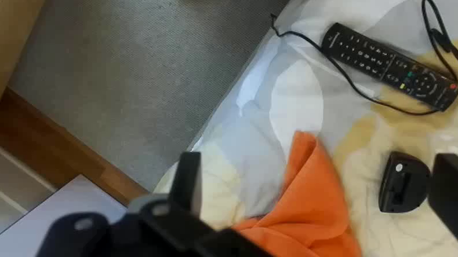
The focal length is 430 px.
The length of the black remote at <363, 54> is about 8.4 inches.
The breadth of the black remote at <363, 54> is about 1.9 inches.
